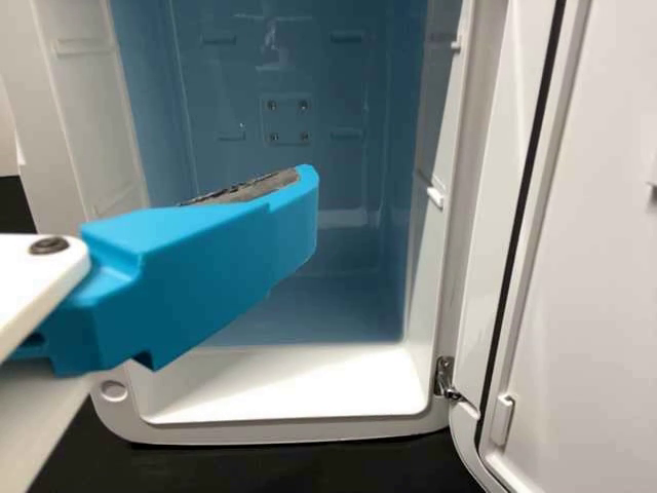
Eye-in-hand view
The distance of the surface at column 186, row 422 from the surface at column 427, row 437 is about 17.7 cm.
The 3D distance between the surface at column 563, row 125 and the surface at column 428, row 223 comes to 10.8 cm.
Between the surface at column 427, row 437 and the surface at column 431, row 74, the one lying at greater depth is the surface at column 427, row 437.
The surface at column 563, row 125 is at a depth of 20.1 cm.
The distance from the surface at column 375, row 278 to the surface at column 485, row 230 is 22.1 cm.
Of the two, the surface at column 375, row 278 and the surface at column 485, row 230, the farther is the surface at column 375, row 278.
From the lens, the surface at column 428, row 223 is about 29.5 cm away.
